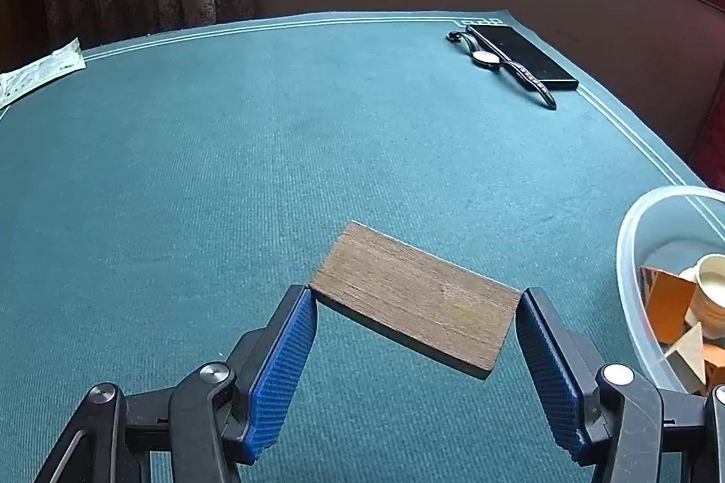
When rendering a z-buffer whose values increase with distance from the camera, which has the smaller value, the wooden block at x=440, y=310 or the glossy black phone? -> the wooden block
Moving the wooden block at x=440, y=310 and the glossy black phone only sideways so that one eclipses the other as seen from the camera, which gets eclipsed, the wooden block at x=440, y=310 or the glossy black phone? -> the glossy black phone
